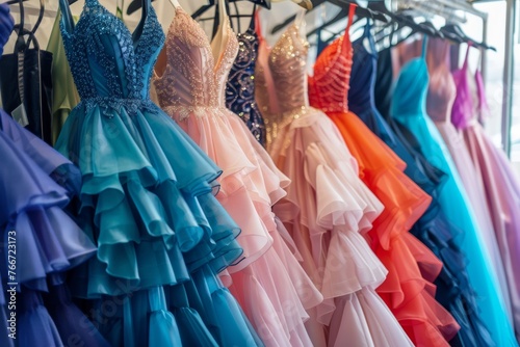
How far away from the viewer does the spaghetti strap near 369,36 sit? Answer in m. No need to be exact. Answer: I'd estimate 3.6m.
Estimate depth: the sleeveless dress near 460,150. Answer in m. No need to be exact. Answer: Roughly 3.8m from the viewpoint.
